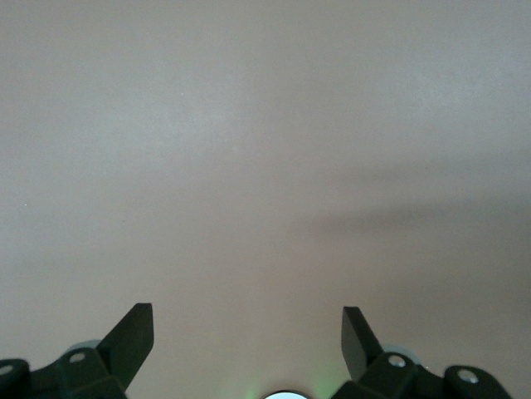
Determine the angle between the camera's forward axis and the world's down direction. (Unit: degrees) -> 9°
